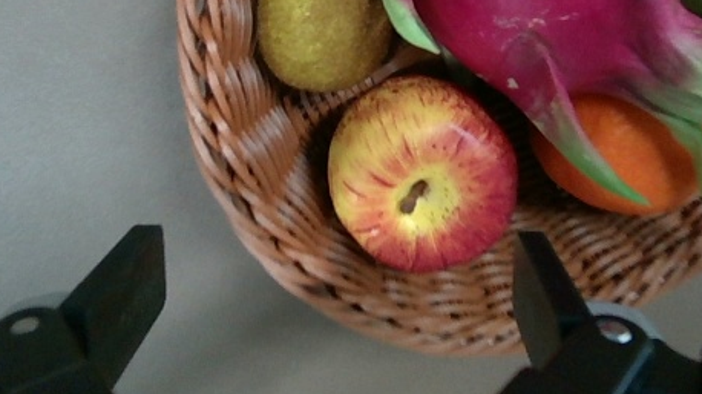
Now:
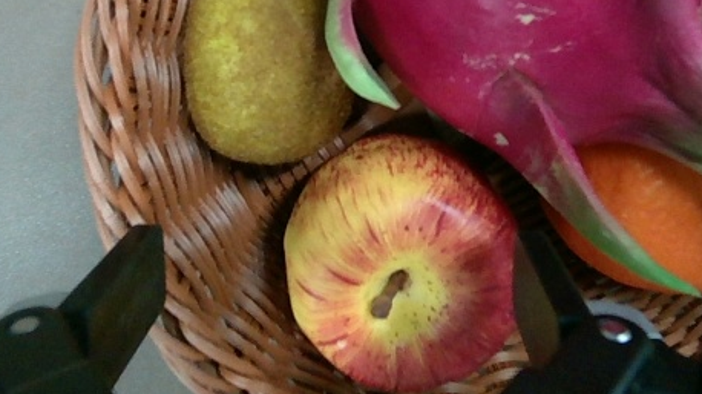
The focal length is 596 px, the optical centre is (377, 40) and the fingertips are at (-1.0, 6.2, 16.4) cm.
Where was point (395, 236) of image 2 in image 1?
[425, 151]
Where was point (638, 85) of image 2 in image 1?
[621, 50]
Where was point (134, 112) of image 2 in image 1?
[222, 41]
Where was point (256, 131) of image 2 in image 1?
[318, 63]
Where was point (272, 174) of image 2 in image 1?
[312, 101]
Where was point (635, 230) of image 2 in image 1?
[606, 161]
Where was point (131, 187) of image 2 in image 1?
[219, 99]
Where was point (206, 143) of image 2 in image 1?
[271, 71]
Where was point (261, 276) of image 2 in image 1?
[304, 179]
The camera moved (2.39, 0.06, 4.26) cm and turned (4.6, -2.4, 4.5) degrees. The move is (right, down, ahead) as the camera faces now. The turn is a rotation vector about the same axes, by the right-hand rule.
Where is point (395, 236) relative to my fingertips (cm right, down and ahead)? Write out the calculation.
In image 1: (425, 151)
Lens distortion: small
With the camera's turn undone = (425, 151) rotated by (-4.6, 2.4, -4.5) degrees = (462, 197)
Disparity in x = 462 − 395 = 67 px
Pixels from centre = 462 − 377 = 85 px
Depth = (focal length × move right − pixels from centre × move ahead) / disparity = (596 × 2.39 − 85 × 4.26) / 67 = (1424.44 − 362.1) / 67 = 1062.34 / 67 = 15.9 cm
Right of the camera = (x − centre x) × depth / focal length = (395 − 377) × 15.9 / 596 = 0.5 cm
Down from the camera = (y − centre y) × depth / focal length = (236 − 40) × 15.9 / 596 = 5.2 cm
From the fingertips = (right, down, depth) − fingertips = (0.5, 5.2, 15.9) − (-1.0, 6.2, 16.4) = (1.5, -1.0, -0.5) cm
Is that point where the fingertips would close? maybe
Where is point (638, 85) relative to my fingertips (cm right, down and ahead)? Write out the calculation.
In image 1: (621, 50)
Lens distortion: small, but the parallax is too slight for a reliable depth
Depth by eye ≈ 14.7 cm
Right of the camera = (x − centre x) × depth / focal length = (638 − 377) × 14.7 / 596 = 6.4 cm
Down from the camera = (y − centre y) × depth / focal length = (85 − 40) × 14.7 / 596 = 1.1 cm
From the fingertips = (right, down, depth) − fingertips = (6.4, 1.1, 14.7) − (-1.0, 6.2, 16.4) = (7.4, -5.1, -1.7) cm
Is that point where the fingertips would close? no
